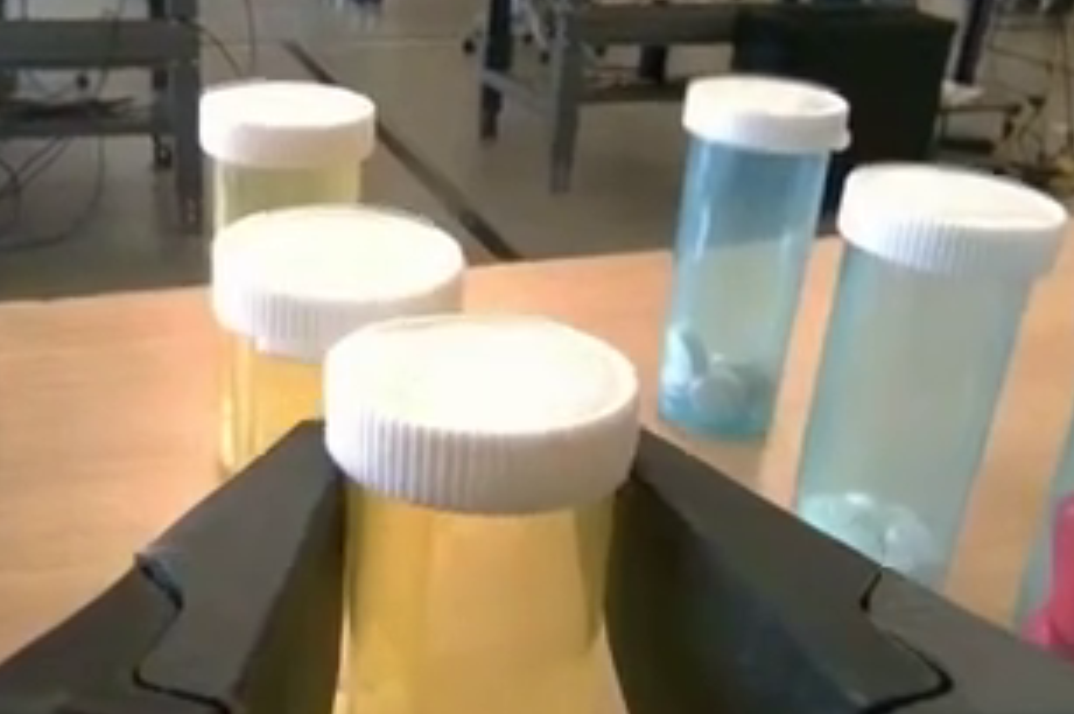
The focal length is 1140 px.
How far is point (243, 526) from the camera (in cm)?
8.1
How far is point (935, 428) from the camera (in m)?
0.156
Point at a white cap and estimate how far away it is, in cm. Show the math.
Position in the image: (484, 407)
Edges: (327, 414), (634, 414)
Size in the image = 634 − 327 = 307 px
Physical size ≈ 2.5 cm
Distance = focal length × physical size / size in the image = 1140 × 2.5 / 307 = 9.3 cm
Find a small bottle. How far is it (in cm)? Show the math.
Position in the image: (764, 120)
Edges: (738, 440), (768, 77)
Size in the image = √((768 − 738)² + (440 − 77)²) = 364 px
Physical size ≈ 6.6 cm
Distance = focal length × physical size / size in the image = 1140 × 6.6 / 364 = 20.7 cm
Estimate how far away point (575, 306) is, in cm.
26.3
